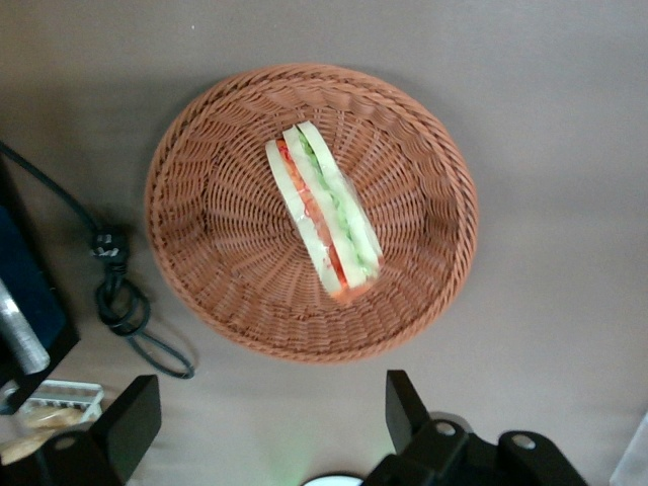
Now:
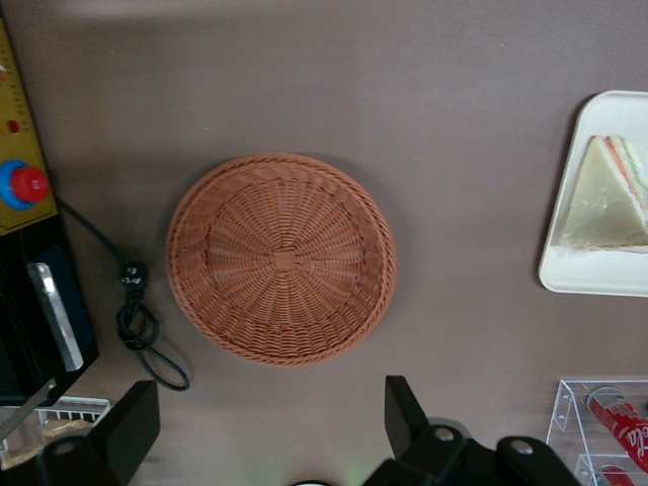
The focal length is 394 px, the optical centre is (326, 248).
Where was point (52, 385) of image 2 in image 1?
[12, 389]
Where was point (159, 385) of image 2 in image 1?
[158, 372]
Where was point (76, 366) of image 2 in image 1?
[40, 366]
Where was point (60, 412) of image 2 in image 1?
[46, 401]
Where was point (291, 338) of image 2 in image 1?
[320, 326]
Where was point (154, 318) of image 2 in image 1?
[143, 295]
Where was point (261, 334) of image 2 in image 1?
[281, 320]
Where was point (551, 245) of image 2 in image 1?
out of view
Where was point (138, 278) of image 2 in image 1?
[114, 250]
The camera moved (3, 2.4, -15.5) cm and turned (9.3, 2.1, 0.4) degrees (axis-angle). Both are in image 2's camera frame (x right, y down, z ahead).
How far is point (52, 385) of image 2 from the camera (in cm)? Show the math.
Match in image 1: (12, 389)
Lens distortion: small
Without the rotation = (12, 389) rotated by (-9.3, -2.1, -0.4) degrees = (-37, 475)
Disparity in y = 475 − 385 = 90 px
Pixels from centre = 475 − 248 = 227 px
Depth = (focal length × move down − pixels from centre × move ahead) / disparity = (394 × 2.4 − 227 × (-15.5)) / 90 = (945.6 − (-3518.5)) / 90 = 4464.1 / 90 = 49.6 cm
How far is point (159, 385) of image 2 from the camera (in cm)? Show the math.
Match in image 1: (158, 372)
Lens distortion: small
Without the rotation = (158, 372) rotated by (-9.3, -2.1, -0.4) degrees = (129, 451)
Disparity in y = 451 − 385 = 66 px
Pixels from centre = 451 − 248 = 203 px
Depth = (focal length × move down − pixels from centre × move ahead) / disparity = (394 × 2.4 − 203 × (-15.5)) / 66 = (945.6 − (-3146.5)) / 66 = 4092.1 / 66 = 62.0 cm
